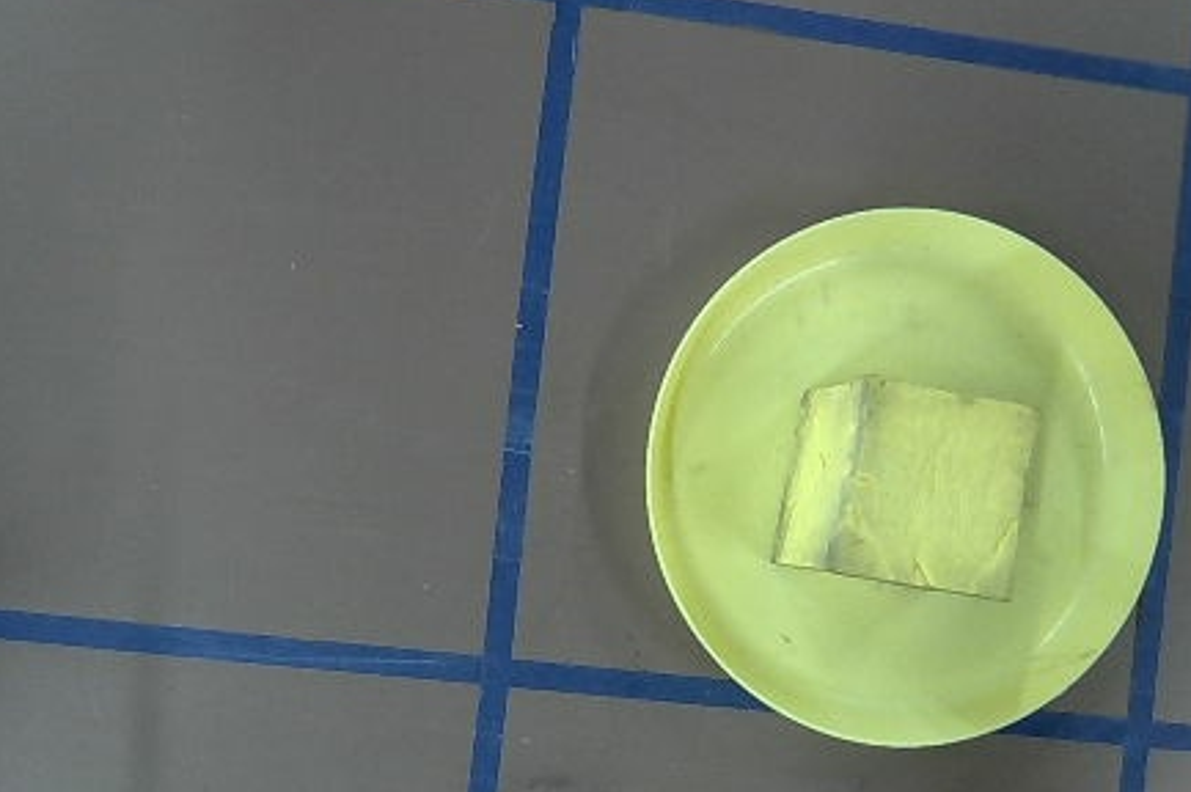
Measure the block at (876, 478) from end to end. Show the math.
True size ≈ 7.4 cm
Edge pixels: (793, 465), (1021, 503)
Size in the image = sqrt((1021 - 793)^2 + (503 - 465)^2) = 231 px
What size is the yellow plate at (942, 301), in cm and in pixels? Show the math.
True size ≈ 18.4 cm
Edge pixels: (904, 210), (904, 743)
Size in the image = 743 - 210 = 533 px
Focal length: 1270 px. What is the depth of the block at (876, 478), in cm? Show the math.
Depth = focal length * true size / size in the image = 1270 * 7.4 / 231 = 40.7 cm
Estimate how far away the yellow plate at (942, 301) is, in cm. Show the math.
Depth = focal length * true size / size in the image = 1270 * 18.4 / 533 = 43.8 cm
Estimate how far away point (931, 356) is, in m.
0.451
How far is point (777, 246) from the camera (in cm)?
43.2
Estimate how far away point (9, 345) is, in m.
0.422
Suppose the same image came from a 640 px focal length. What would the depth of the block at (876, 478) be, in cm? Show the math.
Depth = focal length * true size / size in the image = 640 * 7.4 / 231 = 20.5 cm
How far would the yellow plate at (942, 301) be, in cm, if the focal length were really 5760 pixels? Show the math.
Depth = focal length * true size / size in the image = 5760 * 18.4 / 533 = 198.8 cm
